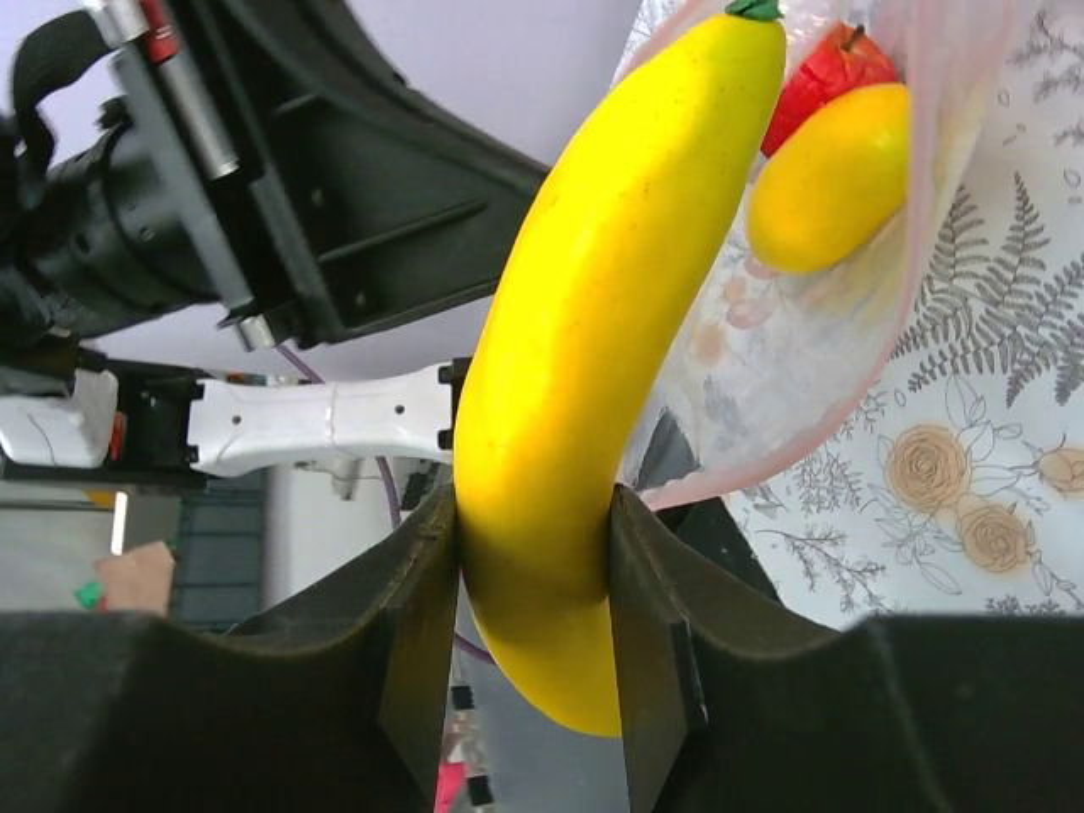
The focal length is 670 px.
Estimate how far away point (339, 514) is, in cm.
252.1
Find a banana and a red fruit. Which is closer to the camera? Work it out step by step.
Banana: at (630, 219), depth ~ 10.3 cm
Red fruit: at (849, 60), depth ~ 30.5 cm
Compare the depths: 10.3 < 30.5
Closer to the camera: banana
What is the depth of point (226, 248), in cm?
17.5
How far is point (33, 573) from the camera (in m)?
2.417
